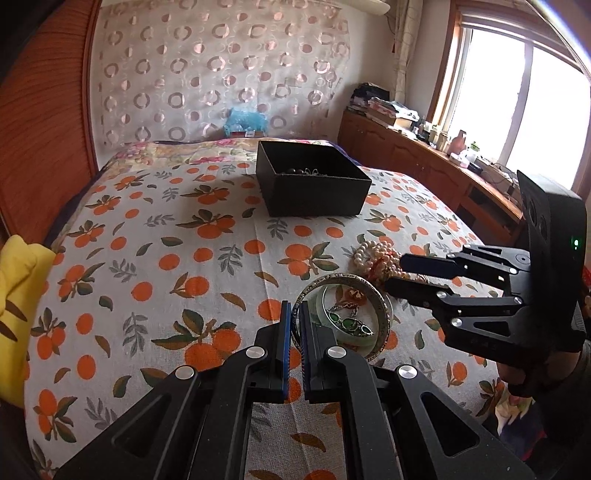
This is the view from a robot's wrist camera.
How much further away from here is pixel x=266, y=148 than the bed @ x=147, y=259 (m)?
0.130 m
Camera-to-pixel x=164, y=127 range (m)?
1.543 m
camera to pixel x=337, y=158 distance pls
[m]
0.340 m
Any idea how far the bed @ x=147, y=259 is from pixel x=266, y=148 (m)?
0.233 m
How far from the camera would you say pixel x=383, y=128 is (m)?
1.580 m
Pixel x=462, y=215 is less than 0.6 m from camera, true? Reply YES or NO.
NO
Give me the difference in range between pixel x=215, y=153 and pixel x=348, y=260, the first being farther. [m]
0.883 m
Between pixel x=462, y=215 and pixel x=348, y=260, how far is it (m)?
1.318 m
